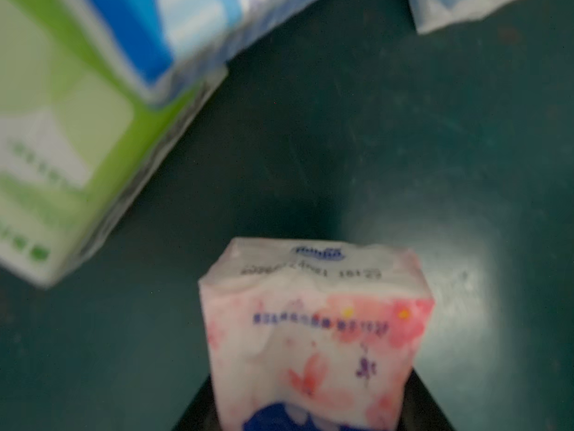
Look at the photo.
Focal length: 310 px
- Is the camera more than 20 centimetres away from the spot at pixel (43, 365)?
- No.
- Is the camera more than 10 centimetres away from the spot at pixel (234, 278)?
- No.
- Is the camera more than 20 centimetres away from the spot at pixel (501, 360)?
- No.
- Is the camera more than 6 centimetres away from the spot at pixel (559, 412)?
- Yes.
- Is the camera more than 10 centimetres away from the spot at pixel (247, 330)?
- No.
